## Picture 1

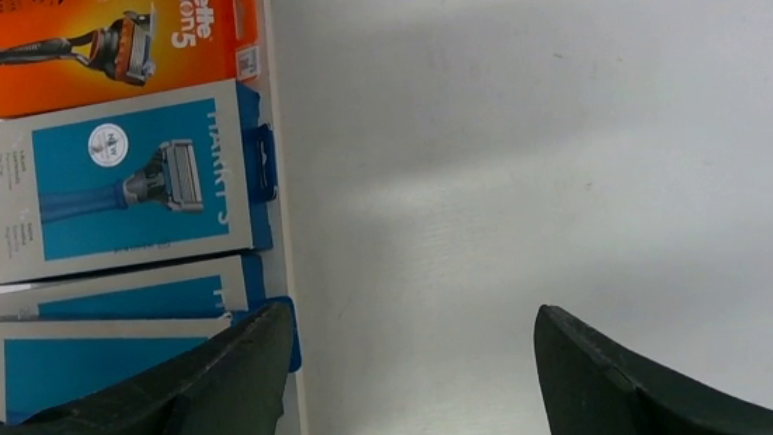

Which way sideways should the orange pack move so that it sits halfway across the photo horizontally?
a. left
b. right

b

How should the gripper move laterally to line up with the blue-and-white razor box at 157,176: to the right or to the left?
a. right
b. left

b

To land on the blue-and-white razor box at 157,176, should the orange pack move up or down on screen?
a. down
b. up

a

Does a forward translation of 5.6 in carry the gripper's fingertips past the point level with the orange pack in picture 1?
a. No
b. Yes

a

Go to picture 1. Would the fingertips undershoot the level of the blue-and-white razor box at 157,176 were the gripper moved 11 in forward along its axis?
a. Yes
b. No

b

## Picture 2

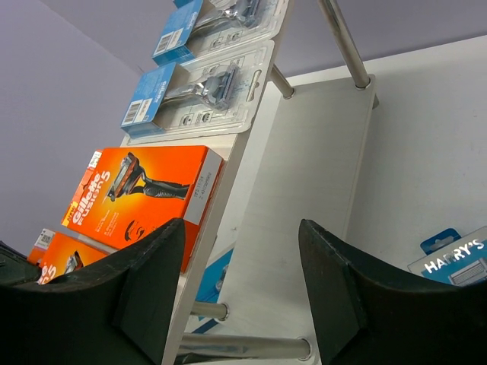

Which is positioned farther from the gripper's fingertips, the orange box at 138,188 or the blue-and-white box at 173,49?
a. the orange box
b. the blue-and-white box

b

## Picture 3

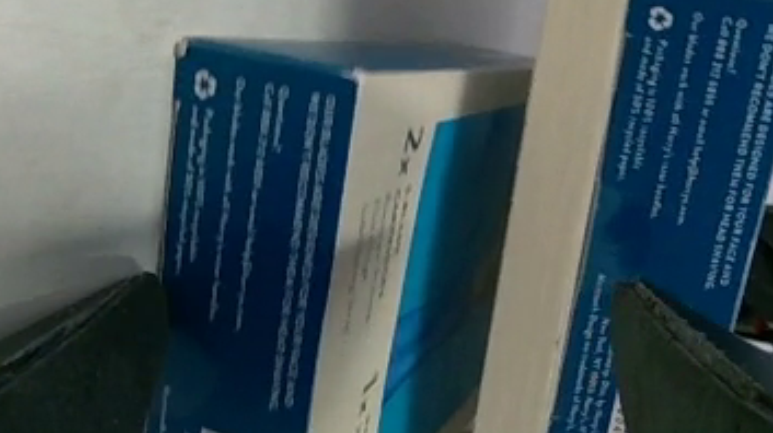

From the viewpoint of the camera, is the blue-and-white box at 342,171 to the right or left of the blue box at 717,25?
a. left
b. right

a

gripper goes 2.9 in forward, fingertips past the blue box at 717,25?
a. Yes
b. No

a

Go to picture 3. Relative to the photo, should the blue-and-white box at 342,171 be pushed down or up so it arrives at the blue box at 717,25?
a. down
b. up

b

